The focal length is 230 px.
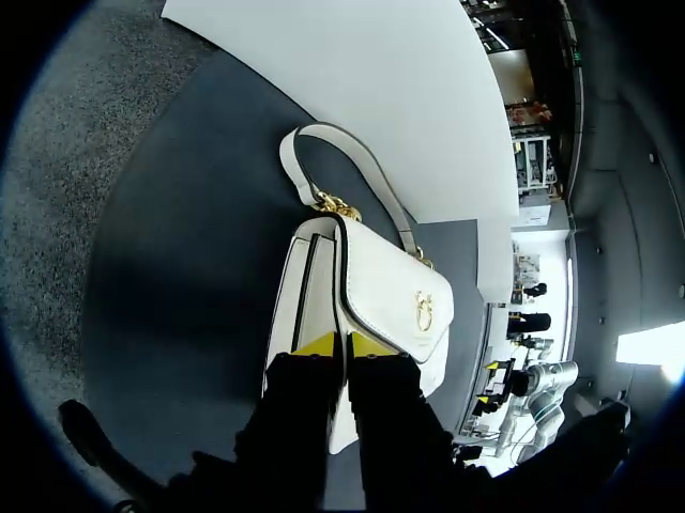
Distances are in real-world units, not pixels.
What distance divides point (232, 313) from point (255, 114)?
13.6 centimetres

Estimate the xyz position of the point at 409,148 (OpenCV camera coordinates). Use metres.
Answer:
(0.058, -0.092, 0.173)

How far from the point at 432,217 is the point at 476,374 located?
129.2 centimetres

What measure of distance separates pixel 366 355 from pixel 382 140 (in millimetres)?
166

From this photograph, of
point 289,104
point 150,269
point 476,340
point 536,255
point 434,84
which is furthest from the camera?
point 536,255

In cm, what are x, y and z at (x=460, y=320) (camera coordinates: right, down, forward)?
(32.3, 17.8, 53.9)

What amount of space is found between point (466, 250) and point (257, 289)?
2.040ft

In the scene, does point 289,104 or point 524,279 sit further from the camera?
point 524,279

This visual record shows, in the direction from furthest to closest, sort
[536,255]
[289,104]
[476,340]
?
[536,255] → [476,340] → [289,104]

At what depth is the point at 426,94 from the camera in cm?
11.6

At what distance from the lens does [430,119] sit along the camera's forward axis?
136 millimetres

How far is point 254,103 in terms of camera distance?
0.13m

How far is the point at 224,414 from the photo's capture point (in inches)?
4.15

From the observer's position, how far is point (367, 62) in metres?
0.10

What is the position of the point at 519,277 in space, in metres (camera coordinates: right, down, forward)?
(4.723, 0.598, 4.657)

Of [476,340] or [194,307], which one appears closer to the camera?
[194,307]

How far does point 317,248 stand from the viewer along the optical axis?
0.14 metres

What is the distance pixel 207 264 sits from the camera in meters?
0.11

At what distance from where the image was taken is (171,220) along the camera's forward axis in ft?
0.31

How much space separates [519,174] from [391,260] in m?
4.42

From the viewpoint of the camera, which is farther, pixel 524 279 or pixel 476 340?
pixel 524 279

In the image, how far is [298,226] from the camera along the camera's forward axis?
161 millimetres

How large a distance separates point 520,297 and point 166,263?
6.19 meters
